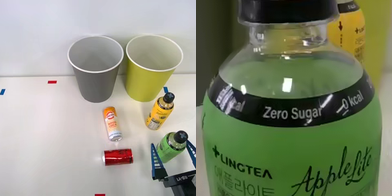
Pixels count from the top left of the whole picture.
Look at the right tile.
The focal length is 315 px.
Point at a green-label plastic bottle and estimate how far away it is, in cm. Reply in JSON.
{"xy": [294, 182], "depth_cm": 8.5}
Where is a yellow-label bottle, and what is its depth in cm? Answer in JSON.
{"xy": [350, 24], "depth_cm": 20.9}
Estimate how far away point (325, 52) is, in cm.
9.5
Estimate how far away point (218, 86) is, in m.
0.097
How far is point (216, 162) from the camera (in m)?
0.094
